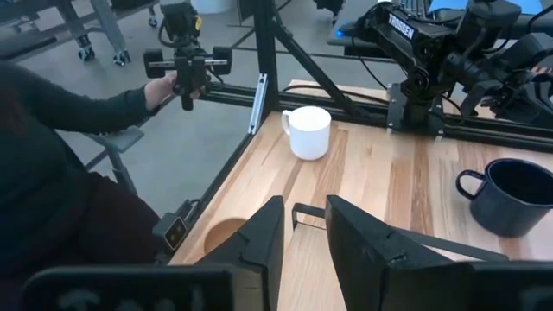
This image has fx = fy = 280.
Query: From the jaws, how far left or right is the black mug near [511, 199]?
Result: right by 33.1 cm
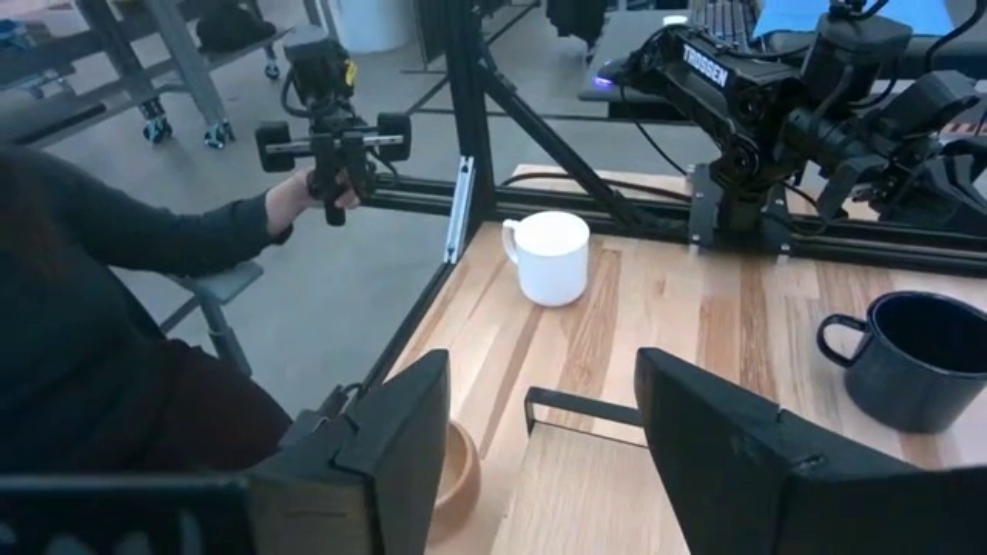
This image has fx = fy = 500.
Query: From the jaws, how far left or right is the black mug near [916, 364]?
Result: right by 33.2 cm
